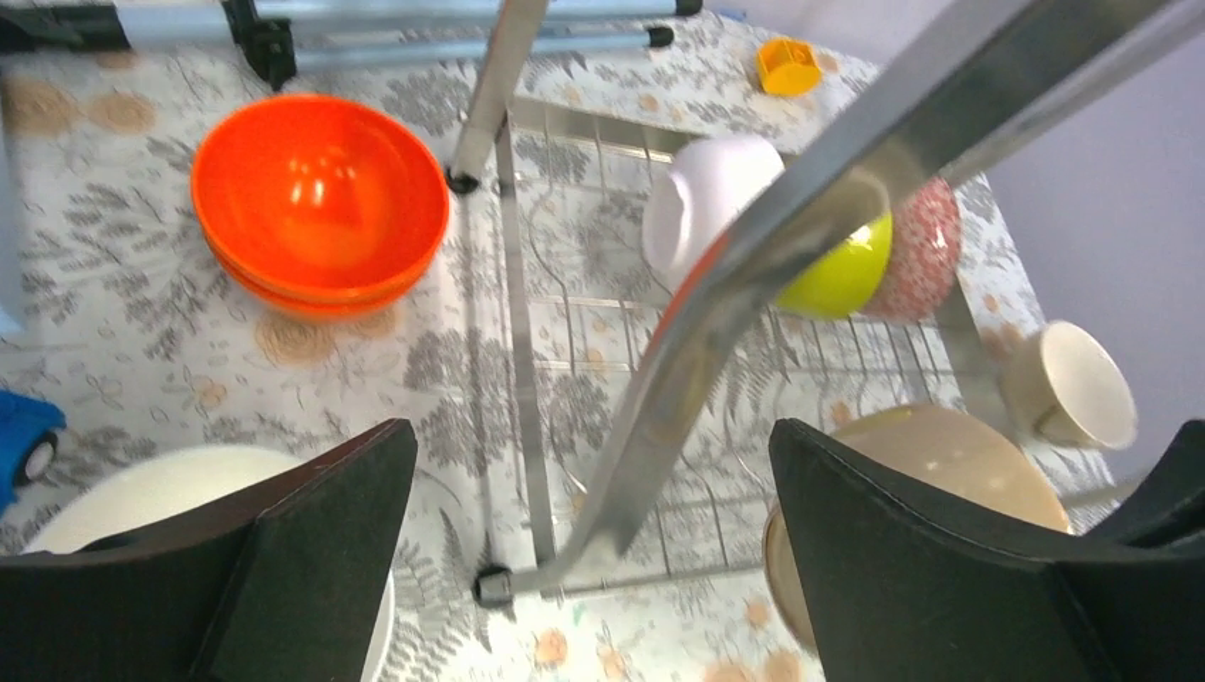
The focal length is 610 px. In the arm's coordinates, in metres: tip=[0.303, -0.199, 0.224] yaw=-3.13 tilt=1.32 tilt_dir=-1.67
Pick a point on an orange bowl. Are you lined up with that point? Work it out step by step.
Orange bowl: at (320, 192)
Where the gripper would land if lowered straight down: (432, 531)
Error right in the image ~ -0.085 m
Error up in the image ~ 0.155 m
Image right, in the arm's axes = (cos(yaw), sin(yaw)) = (cos(-3.13), sin(-3.13)) = (-1.000, -0.012)
Image up, in the arm's axes = (-sin(yaw), cos(yaw)) = (0.012, -1.000)
Move = error right * image right + error up * image up = -0.085 * (-1.000, -0.012) + 0.155 * (0.012, -1.000) = (0.087, -0.154) m
Target = tip + move = (0.303, -0.199) + (0.087, -0.154) = (0.390, -0.353) m
Length of the move = sqrt(0.087**2 + (-0.154)**2) = 0.177 m
Lined up (within 0.02 m)? 0.177 >= 0.02, so no
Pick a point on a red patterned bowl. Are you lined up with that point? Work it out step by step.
Red patterned bowl: at (927, 245)
Where the gripper would land if lowered straight down: (432, 531)
Error right in the image ~ 0.255 m
Error up in the image ~ 0.171 m
Image right, in the arm's axes = (cos(yaw), sin(yaw)) = (cos(-3.13), sin(-3.13)) = (-1.000, -0.012)
Image up, in the arm's axes = (-sin(yaw), cos(yaw)) = (0.012, -1.000)
Move = error right * image right + error up * image up = 0.255 * (-1.000, -0.012) + 0.171 * (0.012, -1.000) = (-0.253, -0.174) m
Target = tip + move = (0.303, -0.199) + (-0.253, -0.174) = (0.050, -0.373) m
Length of the move = sqrt((-0.253)**2 + (-0.174)**2) = 0.307 m
Lined up (within 0.02 m)? 0.307 >= 0.02, so no
